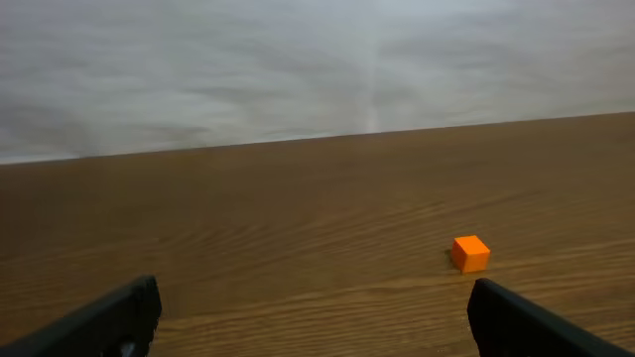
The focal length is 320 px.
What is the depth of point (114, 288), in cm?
32.0
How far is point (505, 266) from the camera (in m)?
0.34
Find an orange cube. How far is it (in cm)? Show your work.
Position in the image: (470, 252)
Opposite edges: (468, 236), (473, 271)
Size in the image = √((473 − 468)² + (271 − 236)²) = 35 px
Physical size ≈ 3.6 cm
Depth = focal length × physical size ÷ size in the image = 320 × 3.6 ÷ 35 = 32.9 cm
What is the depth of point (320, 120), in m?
0.64
